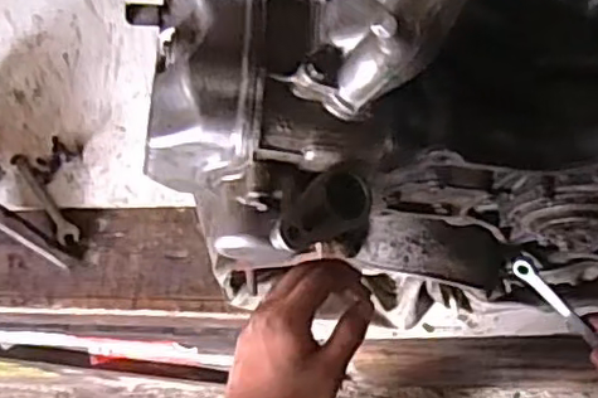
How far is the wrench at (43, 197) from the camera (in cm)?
78.2
